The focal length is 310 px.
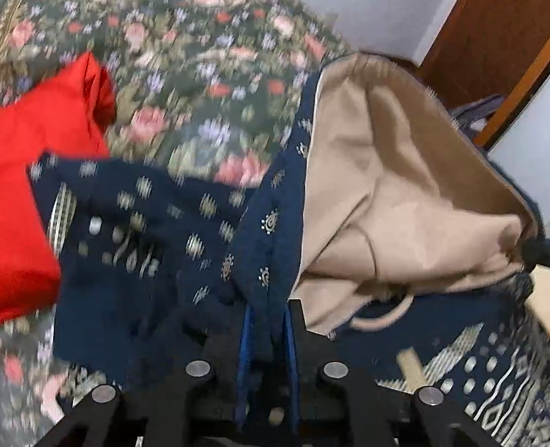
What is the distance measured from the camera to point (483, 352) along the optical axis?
184mm

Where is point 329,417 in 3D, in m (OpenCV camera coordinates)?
(0.013, 0.047, 0.063)

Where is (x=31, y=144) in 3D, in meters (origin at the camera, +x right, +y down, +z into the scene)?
(-0.222, -0.075, 0.212)

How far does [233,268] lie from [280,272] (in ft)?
0.063

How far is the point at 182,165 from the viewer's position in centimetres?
24.9

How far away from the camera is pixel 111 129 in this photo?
0.302m

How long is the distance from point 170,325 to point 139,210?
0.071m

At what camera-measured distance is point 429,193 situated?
21.7 cm

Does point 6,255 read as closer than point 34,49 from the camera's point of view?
Yes

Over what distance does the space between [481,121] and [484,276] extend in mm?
1523

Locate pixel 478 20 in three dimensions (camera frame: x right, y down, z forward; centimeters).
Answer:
(128.4, -128.7, 130.8)

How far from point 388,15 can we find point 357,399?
6.929 ft

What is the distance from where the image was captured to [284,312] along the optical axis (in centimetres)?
11.2

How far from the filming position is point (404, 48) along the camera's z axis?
1.822 metres

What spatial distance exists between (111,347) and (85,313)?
25 mm

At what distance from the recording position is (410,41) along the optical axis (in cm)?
177.5

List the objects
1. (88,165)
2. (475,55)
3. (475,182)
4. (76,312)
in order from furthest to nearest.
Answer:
(475,55), (475,182), (88,165), (76,312)

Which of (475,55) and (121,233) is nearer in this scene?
(121,233)

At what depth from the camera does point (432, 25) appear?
1.653 meters

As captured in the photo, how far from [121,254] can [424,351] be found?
0.217 metres

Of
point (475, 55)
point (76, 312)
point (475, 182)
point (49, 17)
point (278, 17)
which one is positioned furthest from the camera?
point (475, 55)

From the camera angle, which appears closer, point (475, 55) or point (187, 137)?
point (187, 137)

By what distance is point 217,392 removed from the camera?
0.070m
